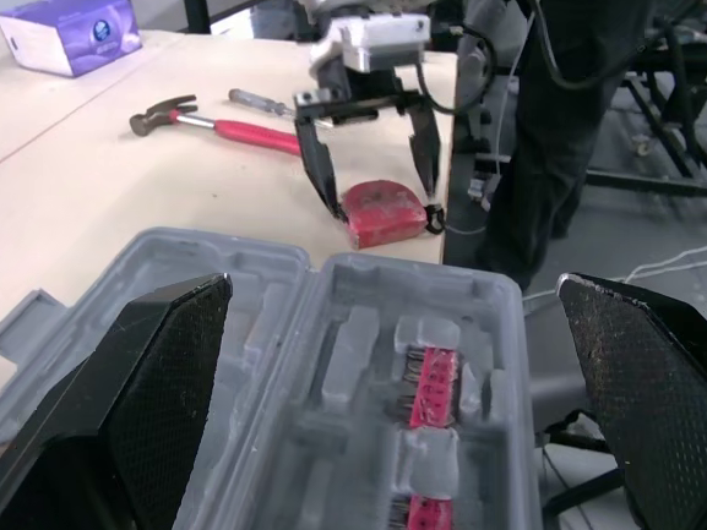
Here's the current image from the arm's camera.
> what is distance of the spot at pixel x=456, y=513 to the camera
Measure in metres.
0.209 m
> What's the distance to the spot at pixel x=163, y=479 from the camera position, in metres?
0.068 m
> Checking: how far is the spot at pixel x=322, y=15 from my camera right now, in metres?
0.295 m
